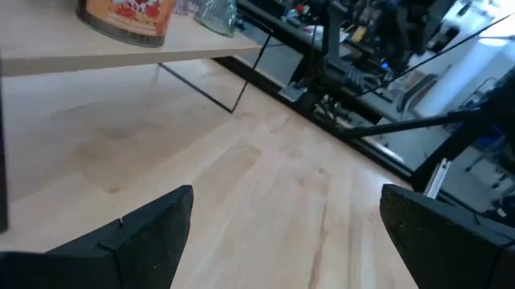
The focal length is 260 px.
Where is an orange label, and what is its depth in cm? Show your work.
Location: (140, 16)
Edge pixels: (98, 18), (170, 18)
Size in the image = 170 - 98 = 72 px
Actual size ≈ 6.0 cm
Depth = focal length * actual size / size in the image = 260 * 6.0 / 72 = 21.7 cm
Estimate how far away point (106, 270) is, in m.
0.057
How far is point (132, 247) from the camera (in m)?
0.066
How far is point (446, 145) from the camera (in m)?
0.646
